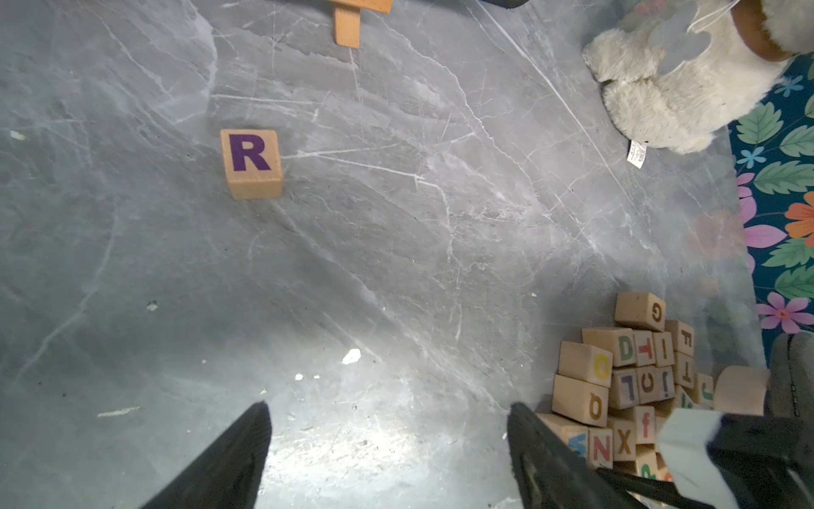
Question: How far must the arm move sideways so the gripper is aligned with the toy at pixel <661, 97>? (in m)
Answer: right 0.285

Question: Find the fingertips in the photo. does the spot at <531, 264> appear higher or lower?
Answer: higher

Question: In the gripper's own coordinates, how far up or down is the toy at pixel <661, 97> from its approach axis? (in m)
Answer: up 0.093

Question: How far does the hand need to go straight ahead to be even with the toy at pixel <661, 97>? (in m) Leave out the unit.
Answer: 0.278

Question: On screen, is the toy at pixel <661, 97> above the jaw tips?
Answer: yes

